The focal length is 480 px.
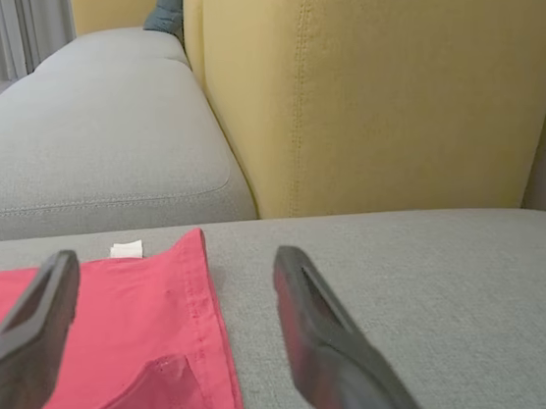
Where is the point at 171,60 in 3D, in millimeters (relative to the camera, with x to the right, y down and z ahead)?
(-322, -460, 1523)

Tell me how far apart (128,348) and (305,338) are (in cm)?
21.4

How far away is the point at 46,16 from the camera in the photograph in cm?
334.4

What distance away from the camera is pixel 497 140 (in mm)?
602

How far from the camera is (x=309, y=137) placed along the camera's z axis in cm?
56.9

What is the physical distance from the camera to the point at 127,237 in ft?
1.44

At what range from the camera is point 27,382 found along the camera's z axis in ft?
0.24

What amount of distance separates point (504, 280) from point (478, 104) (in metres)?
0.26

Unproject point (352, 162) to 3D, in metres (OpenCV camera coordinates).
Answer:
(0.086, -0.047, 0.578)

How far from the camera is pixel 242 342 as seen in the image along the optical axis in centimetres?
28.8

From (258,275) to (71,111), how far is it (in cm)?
67.1

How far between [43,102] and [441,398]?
0.96 meters

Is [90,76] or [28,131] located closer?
[28,131]

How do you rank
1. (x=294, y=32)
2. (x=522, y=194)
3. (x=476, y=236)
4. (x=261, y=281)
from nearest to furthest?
(x=261, y=281) → (x=476, y=236) → (x=294, y=32) → (x=522, y=194)

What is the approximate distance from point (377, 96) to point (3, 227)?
46.9 cm

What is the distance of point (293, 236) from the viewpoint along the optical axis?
0.43 metres

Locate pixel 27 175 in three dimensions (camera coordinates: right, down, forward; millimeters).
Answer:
(-334, -42, 616)

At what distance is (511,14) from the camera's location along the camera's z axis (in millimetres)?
543

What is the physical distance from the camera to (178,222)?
61.4cm

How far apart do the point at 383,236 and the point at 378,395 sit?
37.2 centimetres

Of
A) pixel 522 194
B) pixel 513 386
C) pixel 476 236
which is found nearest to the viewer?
pixel 513 386

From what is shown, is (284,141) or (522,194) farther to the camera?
(522,194)

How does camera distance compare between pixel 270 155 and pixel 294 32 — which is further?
pixel 270 155
